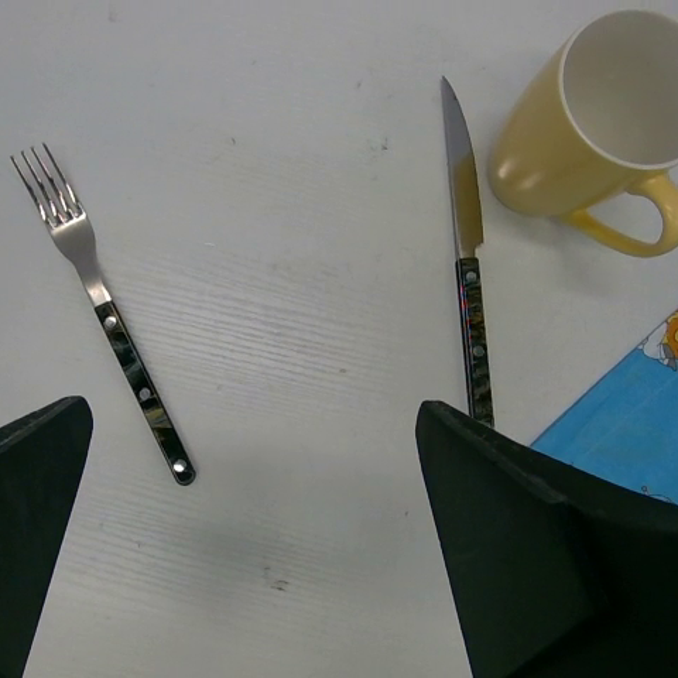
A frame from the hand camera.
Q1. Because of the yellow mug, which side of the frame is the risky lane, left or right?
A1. Right.

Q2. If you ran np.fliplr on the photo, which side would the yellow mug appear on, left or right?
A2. Left.

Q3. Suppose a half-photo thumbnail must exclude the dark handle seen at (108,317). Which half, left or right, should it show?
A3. Right.

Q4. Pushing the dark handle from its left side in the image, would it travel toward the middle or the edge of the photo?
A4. The middle.

